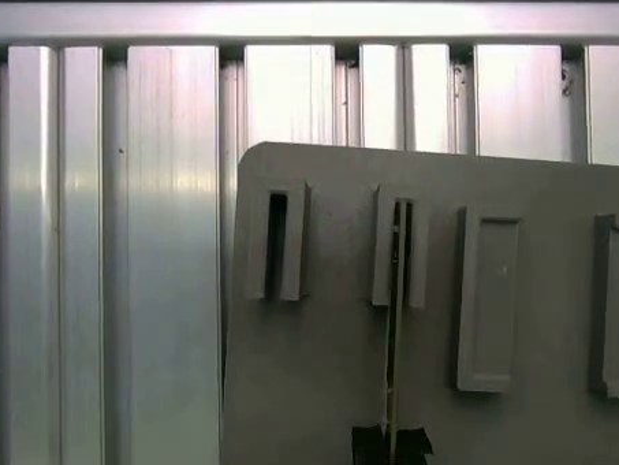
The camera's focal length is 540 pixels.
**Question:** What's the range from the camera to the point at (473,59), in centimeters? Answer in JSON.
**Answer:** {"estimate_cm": 18.6}

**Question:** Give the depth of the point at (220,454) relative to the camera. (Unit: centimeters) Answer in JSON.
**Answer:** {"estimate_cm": 17.7}

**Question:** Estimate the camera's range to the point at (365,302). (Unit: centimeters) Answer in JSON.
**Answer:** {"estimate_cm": 17.5}

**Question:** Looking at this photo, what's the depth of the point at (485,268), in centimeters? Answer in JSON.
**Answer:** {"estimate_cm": 16.7}

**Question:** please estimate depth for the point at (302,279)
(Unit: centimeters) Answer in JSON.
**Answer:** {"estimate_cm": 17.6}

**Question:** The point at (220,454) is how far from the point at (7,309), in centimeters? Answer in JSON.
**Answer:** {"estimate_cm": 8.8}

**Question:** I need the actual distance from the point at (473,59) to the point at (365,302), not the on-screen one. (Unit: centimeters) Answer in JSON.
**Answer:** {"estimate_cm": 9.3}

